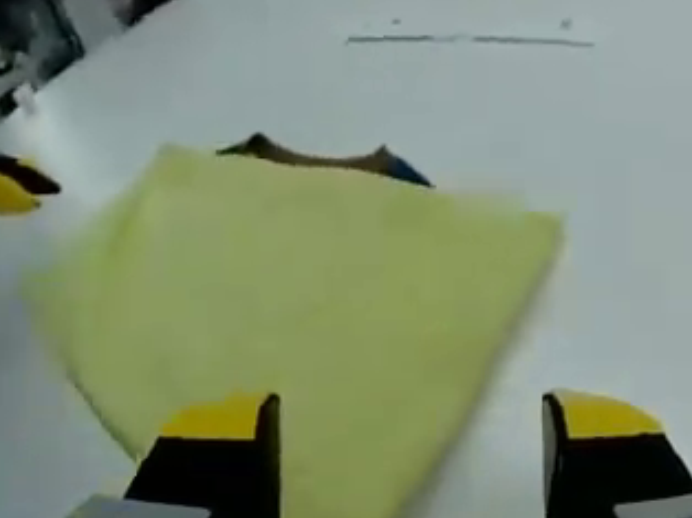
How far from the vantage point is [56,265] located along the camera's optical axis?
38.0 cm

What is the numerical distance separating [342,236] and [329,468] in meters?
0.128

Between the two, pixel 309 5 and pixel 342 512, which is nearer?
pixel 342 512

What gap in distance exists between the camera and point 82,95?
3.095 ft

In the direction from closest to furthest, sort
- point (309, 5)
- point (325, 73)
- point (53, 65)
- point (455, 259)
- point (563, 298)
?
point (563, 298)
point (455, 259)
point (325, 73)
point (309, 5)
point (53, 65)

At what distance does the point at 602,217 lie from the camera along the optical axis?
0.201m

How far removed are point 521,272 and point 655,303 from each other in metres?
0.062

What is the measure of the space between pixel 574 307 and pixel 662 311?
0.038 m

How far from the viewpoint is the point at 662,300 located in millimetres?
160

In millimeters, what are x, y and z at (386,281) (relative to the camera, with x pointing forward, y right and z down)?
(224, 19, 11)

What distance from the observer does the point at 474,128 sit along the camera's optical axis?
290mm

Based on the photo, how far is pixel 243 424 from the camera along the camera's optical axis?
0.096 m

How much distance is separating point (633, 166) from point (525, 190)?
63 mm

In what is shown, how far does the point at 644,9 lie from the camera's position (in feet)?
1.081

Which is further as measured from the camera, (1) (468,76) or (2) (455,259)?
(1) (468,76)

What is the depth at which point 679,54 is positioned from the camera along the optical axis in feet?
0.870

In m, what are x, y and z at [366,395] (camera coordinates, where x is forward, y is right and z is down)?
(0.188, 0.007, 0.057)

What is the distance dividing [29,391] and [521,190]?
35.3 centimetres

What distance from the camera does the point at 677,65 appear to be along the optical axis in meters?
0.258

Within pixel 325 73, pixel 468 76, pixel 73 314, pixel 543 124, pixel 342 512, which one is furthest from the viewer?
pixel 325 73

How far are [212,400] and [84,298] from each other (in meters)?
0.176

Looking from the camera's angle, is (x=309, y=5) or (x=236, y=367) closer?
(x=236, y=367)

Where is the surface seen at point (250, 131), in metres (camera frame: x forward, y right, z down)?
(0.411, -0.090, -0.114)
